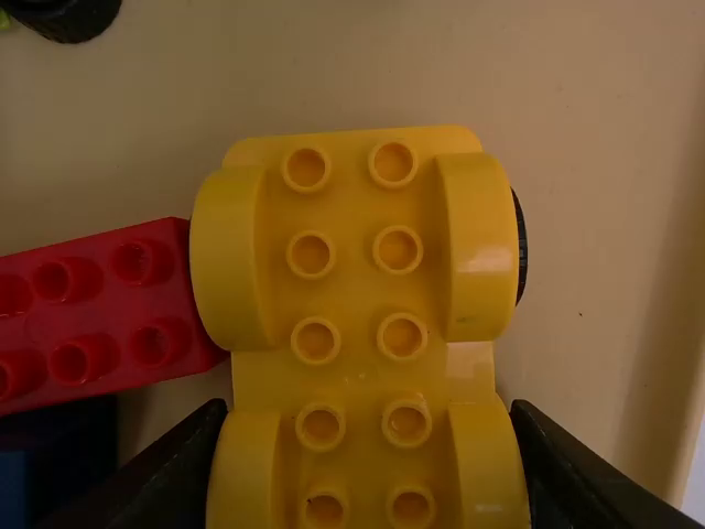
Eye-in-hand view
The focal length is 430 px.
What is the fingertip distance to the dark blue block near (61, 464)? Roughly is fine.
~6 cm
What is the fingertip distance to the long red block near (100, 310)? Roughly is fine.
~6 cm
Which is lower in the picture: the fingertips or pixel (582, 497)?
pixel (582, 497)
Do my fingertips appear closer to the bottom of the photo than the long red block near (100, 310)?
yes
